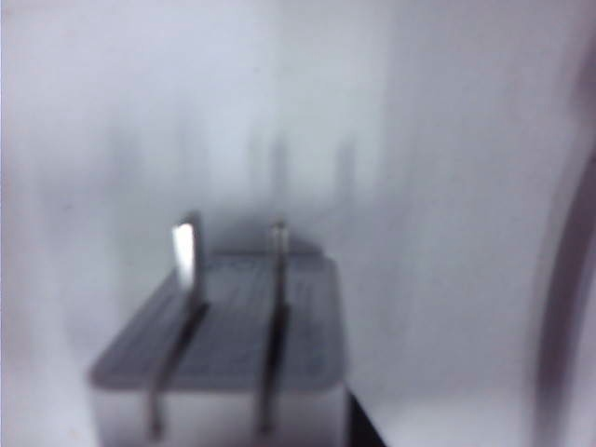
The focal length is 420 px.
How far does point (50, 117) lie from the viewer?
0.09 metres

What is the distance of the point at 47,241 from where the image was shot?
0.10 m

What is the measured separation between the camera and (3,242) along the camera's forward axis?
99mm

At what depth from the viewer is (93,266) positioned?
0.10m
